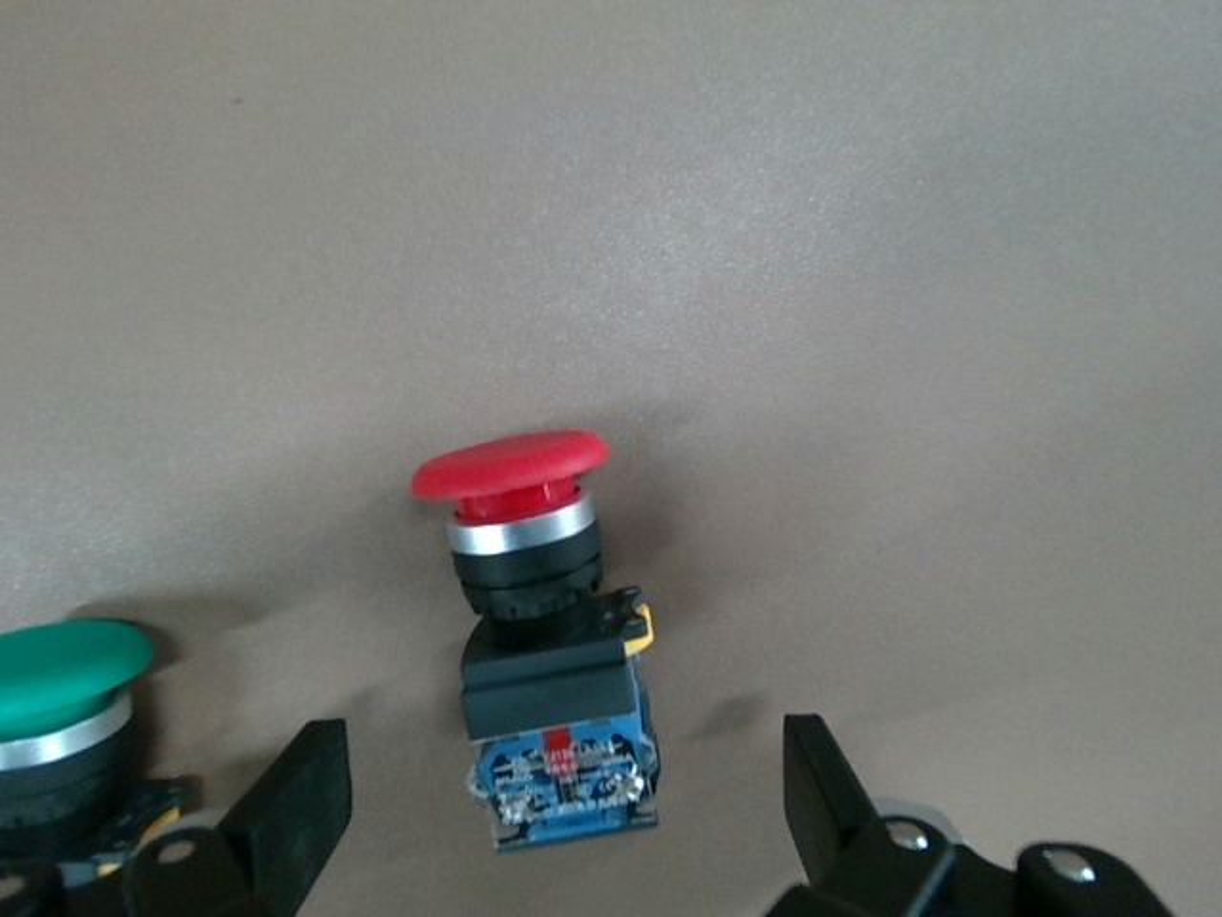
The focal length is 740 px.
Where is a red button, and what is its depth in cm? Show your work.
Location: (510, 478)
Edge pixels: (419, 497), (606, 460)
Apparent span = sqrt((606 - 419)**2 + (497 - 460)**2) = 191 px
True span ~ 3.9 cm
Depth = focal length * true span / apparent span = 740 * 3.9 / 191 = 15.1 cm
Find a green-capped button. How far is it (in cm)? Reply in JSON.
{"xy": [62, 669], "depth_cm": 14.9}
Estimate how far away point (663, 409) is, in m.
0.165
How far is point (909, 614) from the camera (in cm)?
17.0
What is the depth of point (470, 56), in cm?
15.6
